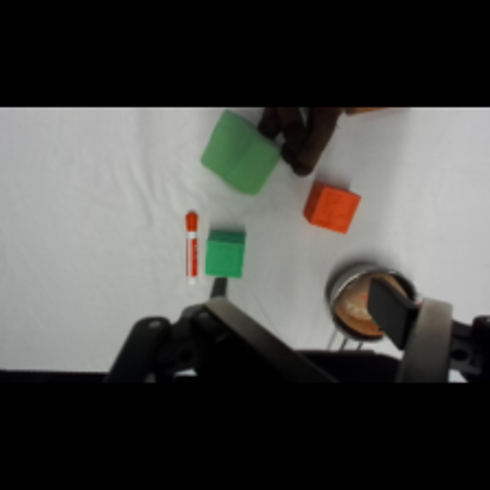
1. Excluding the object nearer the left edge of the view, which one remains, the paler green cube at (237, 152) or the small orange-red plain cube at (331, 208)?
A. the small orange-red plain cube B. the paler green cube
A.
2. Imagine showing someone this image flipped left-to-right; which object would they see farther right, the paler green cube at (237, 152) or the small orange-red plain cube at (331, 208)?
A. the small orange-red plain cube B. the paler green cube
B.
